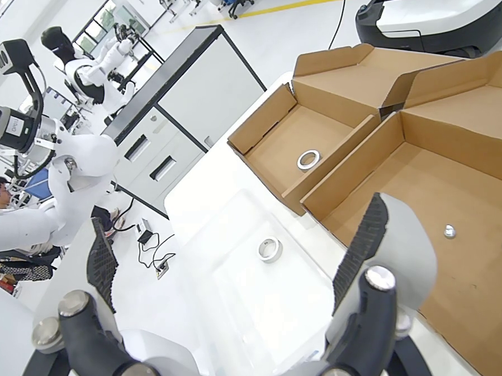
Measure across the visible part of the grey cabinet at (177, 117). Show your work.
Actual size ≈ 69.3 cm
Endpoints: (121, 189), (235, 46)
Size in pixels = √((235 - 121)² + (189 - 46)²) = 183 px
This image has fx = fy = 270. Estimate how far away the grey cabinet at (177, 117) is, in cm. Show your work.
Depth = focal length · actual size / size in pixels = 270 · 69.3 / 183 = 102.2 cm
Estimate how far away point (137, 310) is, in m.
2.011
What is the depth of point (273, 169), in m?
0.630
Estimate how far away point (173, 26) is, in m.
4.542
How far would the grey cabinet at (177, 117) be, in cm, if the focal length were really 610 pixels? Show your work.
Depth = focal length · actual size / size in pixels = 610 · 69.3 / 183 = 231.0 cm
